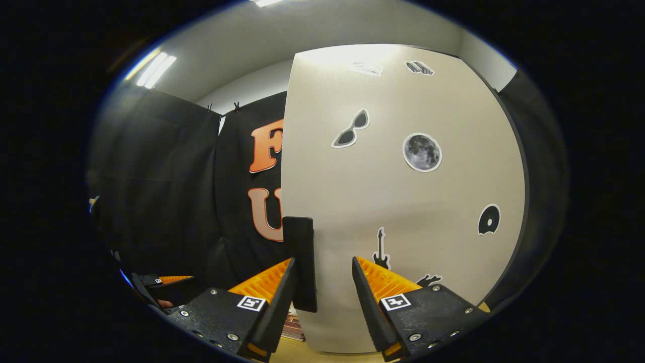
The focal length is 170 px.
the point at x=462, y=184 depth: 4.3 inches
